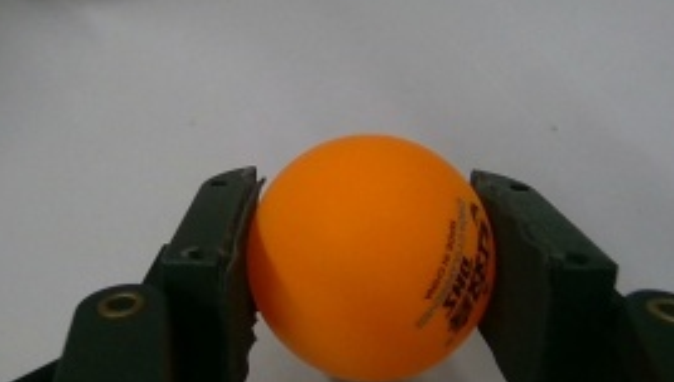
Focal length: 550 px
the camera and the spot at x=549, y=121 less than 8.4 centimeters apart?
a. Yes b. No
b.
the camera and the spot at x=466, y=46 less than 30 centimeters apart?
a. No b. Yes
b.
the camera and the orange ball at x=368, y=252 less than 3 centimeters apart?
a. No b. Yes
a.
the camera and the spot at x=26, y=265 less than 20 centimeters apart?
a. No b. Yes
b.
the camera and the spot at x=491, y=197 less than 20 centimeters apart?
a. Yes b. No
a.
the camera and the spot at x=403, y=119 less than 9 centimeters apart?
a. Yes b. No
b.
